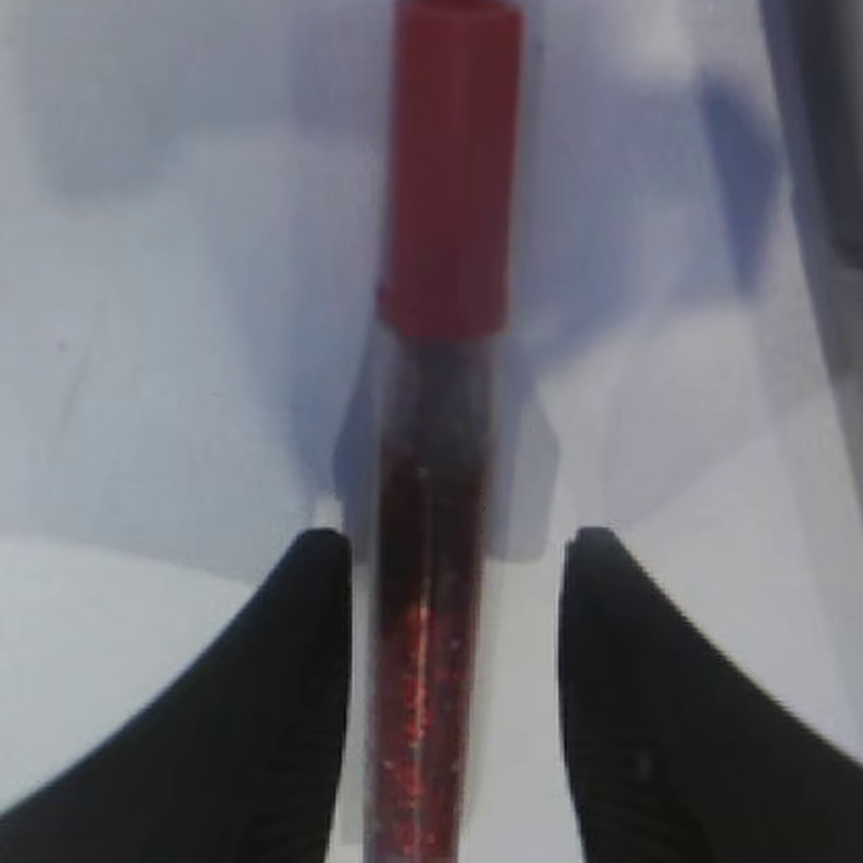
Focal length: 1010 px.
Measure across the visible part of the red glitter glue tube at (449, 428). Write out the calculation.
Actual span ≈ 1.3 cm
Edges: (380, 425), (493, 431)
Span in the image = sqrt((493 - 380)^2 + (431 - 425)^2) = 113 px
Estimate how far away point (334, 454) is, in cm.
12.3
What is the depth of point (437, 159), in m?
0.097
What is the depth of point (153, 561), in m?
0.127
